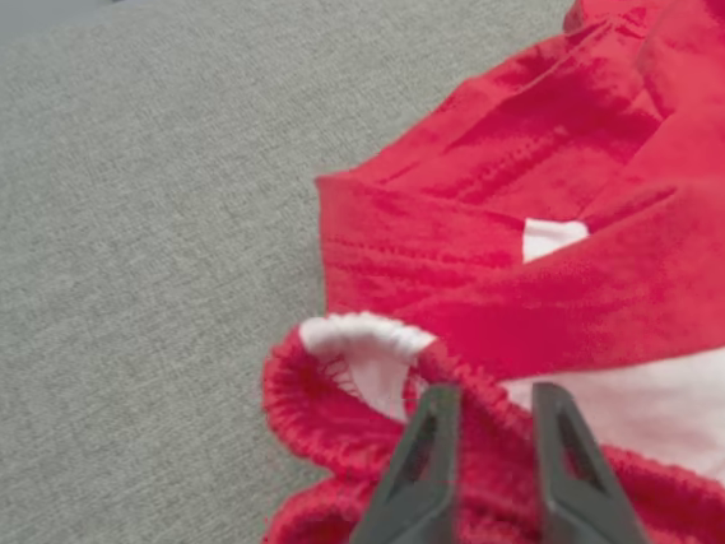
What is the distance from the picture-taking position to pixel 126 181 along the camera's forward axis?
0.708 feet

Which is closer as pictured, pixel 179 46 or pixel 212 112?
pixel 212 112

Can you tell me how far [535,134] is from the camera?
15.0 centimetres

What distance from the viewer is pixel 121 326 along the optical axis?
18.1 cm

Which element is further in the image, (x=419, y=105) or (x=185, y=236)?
(x=419, y=105)

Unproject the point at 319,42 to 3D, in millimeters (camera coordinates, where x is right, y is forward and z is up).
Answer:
(-14, 251, 83)

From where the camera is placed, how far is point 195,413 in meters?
0.162

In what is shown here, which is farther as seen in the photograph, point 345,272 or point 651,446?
point 345,272

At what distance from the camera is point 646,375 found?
0.340ft

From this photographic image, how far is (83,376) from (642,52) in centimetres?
16.7

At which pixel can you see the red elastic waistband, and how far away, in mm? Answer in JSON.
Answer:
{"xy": [294, 417], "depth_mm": 125}

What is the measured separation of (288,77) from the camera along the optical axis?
0.239 m

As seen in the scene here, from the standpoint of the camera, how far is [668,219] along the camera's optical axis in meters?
0.110

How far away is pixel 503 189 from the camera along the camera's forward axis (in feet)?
0.483

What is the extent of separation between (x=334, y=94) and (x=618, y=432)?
162 mm

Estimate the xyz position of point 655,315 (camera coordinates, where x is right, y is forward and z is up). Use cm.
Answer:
(5.2, 10.6, -0.7)

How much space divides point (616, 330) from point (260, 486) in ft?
0.292

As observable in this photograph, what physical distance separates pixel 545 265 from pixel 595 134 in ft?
0.166
